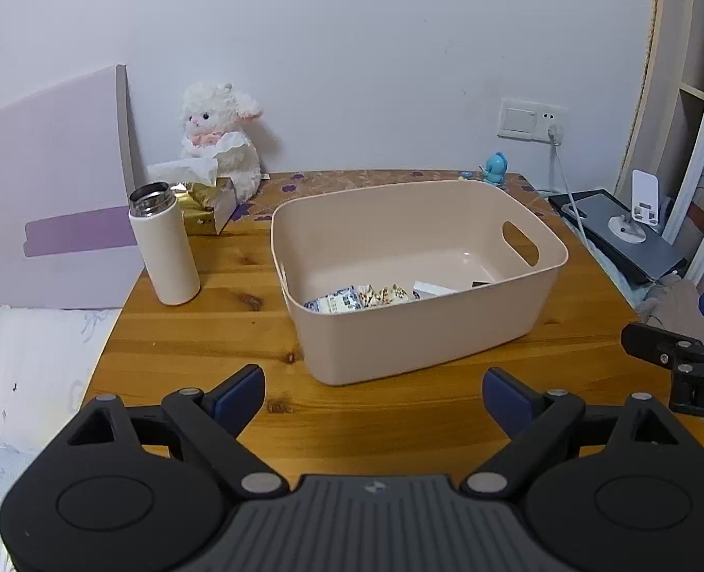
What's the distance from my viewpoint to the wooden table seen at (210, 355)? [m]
About 0.41 m.
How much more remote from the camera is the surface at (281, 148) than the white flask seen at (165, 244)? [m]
About 0.34 m.
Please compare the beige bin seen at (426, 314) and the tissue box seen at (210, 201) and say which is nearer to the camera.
The beige bin.
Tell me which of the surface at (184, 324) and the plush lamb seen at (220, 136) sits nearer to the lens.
The surface at (184, 324).
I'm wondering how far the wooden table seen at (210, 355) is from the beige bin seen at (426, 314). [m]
About 0.25 m.
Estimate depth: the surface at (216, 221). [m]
About 0.59 m.
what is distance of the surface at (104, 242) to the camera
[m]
About 0.72 m.
